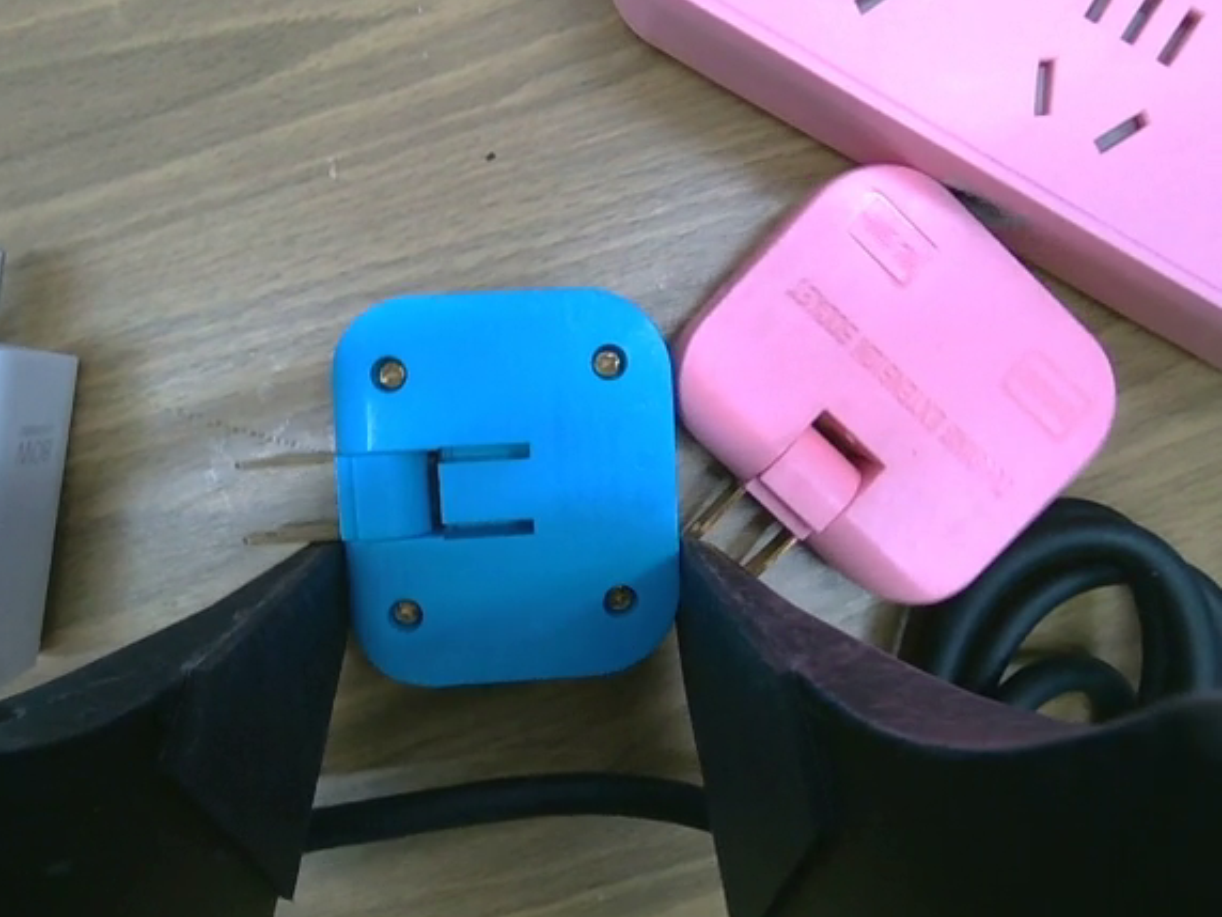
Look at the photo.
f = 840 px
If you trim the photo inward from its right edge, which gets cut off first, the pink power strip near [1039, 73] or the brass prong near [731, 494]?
the pink power strip
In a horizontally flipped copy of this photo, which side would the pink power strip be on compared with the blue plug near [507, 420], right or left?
left
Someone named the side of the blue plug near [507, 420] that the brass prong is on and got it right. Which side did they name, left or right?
right
